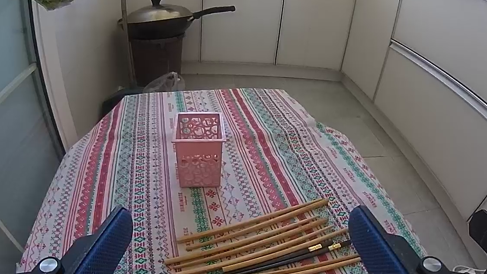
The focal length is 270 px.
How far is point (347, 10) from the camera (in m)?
1.25
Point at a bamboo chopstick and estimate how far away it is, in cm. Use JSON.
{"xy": [308, 271], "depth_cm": 31.0}
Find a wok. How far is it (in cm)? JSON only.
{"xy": [159, 21], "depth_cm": 91.7}
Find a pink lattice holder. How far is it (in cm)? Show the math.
Location: (202, 163)
Edge pixels: (199, 112), (199, 186)
Span in pixels = 186 - 112 = 74 px
Actual span ≈ 12.0 cm
Distance = focal length * actual span / span in pixels = 270 * 12.0 / 74 = 43.8 cm
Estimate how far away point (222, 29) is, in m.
1.27
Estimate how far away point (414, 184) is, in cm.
84.2
